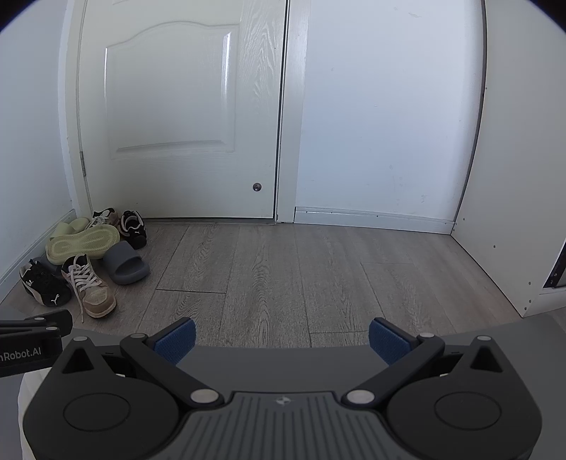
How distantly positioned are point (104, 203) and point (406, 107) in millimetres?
1247

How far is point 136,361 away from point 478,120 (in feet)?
4.159

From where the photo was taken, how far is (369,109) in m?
0.790

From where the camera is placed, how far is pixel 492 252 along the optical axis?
31.23 inches

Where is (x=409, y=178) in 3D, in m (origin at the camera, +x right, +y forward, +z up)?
(0.500, 0.932, 0.305)

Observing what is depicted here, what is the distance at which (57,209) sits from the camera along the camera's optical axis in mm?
806

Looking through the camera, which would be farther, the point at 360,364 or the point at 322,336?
the point at 322,336

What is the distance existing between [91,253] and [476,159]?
1.443 meters

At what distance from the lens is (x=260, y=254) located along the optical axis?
820mm

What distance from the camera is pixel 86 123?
28.76 inches

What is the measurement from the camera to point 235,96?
2.463 feet

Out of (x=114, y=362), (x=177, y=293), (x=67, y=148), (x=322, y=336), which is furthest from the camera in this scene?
(x=67, y=148)

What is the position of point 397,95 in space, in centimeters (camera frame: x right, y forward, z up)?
(41.1, 75.4, 57.2)

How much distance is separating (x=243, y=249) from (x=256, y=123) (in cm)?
42.7

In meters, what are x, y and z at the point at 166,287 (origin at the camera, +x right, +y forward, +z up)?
(-0.309, 0.660, -0.084)

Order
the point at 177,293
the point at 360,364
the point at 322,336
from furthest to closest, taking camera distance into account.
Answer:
the point at 177,293
the point at 322,336
the point at 360,364

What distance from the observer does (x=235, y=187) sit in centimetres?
92.8

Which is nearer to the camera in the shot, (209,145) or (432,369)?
(432,369)

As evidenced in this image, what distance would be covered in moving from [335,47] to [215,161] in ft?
1.908

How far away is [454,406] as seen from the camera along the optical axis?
0.046 metres

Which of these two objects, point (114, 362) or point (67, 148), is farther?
point (67, 148)

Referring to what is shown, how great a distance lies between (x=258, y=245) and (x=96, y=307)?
52.7 cm

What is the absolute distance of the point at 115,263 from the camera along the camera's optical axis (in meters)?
0.647
